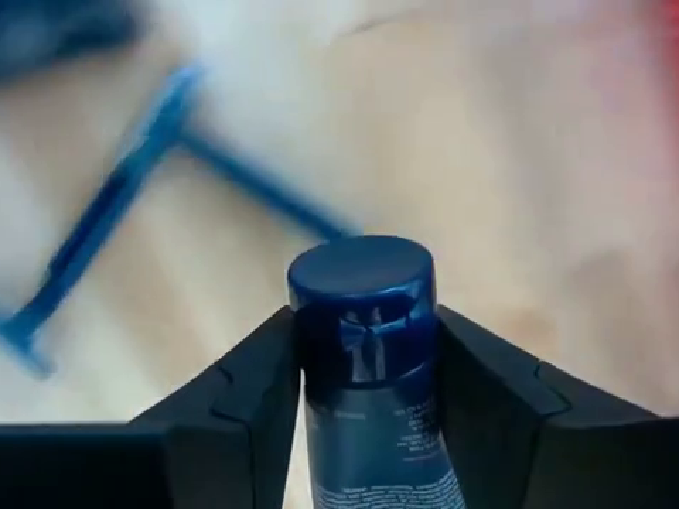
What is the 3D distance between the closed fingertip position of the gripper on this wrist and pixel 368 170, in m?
0.086

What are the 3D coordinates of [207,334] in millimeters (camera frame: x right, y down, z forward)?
(-52, 31, 179)

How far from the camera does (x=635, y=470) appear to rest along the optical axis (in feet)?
0.154

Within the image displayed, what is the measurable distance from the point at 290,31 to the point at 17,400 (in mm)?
174

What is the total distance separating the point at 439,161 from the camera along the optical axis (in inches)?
7.19

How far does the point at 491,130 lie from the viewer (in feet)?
0.603

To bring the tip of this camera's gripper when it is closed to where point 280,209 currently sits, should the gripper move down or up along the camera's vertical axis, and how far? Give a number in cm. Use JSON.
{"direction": "up", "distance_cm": 3.5}

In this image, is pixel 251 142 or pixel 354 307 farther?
pixel 251 142

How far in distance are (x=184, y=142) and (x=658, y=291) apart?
211 mm

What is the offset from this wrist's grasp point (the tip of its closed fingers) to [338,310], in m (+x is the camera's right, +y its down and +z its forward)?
(-0.008, -0.008, -0.027)

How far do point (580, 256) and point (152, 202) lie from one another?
176mm

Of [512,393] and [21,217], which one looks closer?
[512,393]

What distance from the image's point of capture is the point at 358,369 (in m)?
0.084

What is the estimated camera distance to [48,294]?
0.533 ft

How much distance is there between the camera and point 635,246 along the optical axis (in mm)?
202

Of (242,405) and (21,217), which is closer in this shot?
(242,405)

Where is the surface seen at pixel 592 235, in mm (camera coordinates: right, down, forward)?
(107, -8, 198)

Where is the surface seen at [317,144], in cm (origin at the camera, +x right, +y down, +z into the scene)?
(-0.9, -4.2, 17.5)

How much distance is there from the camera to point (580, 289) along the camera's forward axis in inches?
7.92

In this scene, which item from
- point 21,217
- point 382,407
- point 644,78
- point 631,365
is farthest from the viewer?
point 631,365

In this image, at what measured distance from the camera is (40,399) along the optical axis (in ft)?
0.570

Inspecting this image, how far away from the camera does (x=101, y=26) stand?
0.148 metres

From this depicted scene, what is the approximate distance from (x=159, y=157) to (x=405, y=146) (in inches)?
3.63

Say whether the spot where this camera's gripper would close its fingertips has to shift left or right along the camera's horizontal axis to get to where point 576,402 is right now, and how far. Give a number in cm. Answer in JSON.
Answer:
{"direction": "right", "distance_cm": 2.6}

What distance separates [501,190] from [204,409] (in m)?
0.159

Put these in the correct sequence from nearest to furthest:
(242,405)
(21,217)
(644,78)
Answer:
(242,405)
(21,217)
(644,78)
